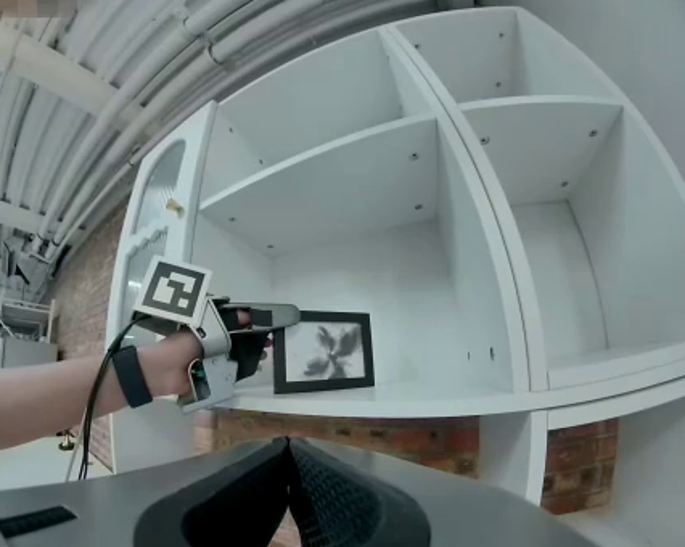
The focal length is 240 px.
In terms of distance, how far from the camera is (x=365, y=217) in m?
0.477

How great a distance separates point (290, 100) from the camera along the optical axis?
1.736 ft

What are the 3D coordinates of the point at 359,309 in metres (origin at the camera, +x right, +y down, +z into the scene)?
(0.034, 0.071, 0.486)

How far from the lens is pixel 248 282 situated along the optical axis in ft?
1.582

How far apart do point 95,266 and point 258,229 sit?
72.70 inches

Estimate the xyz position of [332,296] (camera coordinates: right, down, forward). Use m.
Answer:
(-0.021, 0.048, 0.514)

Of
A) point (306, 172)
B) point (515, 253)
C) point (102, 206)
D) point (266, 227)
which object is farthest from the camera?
point (102, 206)

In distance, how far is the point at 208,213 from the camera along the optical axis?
0.393 meters

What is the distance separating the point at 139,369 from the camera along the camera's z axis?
171mm

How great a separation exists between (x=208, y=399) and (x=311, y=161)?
0.325 metres

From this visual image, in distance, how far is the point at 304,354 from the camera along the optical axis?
0.313 m

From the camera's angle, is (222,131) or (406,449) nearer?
(406,449)

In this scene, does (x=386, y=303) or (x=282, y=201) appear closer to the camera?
(x=282, y=201)

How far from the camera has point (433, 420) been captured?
42.7cm

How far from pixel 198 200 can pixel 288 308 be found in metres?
0.277

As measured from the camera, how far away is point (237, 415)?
0.556 metres

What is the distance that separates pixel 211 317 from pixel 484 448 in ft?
1.423
